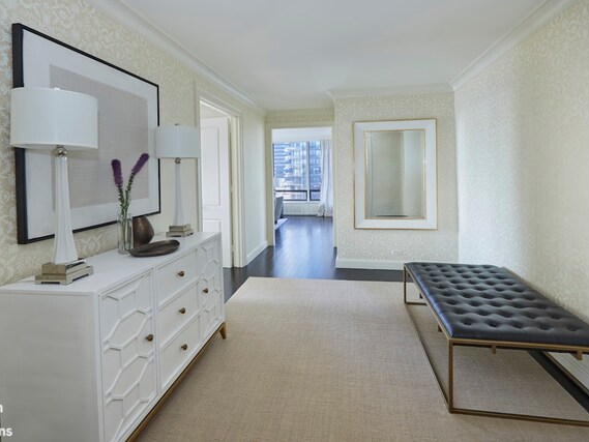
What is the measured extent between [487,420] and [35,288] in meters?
2.21

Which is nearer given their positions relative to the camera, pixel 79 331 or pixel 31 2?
pixel 79 331

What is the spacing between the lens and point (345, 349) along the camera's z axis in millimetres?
2683

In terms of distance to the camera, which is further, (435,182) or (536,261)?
(435,182)

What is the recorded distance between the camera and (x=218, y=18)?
102 inches

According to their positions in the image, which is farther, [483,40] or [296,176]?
[296,176]

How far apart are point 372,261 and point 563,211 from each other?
2.85 metres

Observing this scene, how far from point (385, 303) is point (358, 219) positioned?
5.43 feet

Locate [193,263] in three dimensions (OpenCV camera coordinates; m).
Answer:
(-0.65, 0.27, 2.34)

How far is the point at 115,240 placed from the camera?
2.36 meters

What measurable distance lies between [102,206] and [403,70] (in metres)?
3.31

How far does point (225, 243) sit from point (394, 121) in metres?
2.83

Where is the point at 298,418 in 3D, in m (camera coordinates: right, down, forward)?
(0.02, 1.04, 1.93)

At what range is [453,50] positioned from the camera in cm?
336

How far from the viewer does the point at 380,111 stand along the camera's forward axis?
15.9ft

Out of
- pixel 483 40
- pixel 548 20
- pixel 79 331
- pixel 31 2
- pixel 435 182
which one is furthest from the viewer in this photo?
pixel 435 182

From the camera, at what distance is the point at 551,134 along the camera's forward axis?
2.45 m

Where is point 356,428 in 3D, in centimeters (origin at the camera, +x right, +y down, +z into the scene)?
(31, 105, 185)

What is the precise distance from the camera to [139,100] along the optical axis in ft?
8.34

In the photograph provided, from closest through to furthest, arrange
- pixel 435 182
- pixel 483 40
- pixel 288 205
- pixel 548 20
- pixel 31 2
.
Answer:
pixel 31 2 < pixel 548 20 < pixel 483 40 < pixel 435 182 < pixel 288 205

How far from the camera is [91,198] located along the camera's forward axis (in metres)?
2.10

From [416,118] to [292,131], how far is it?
14.0ft

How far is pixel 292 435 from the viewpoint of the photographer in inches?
71.1
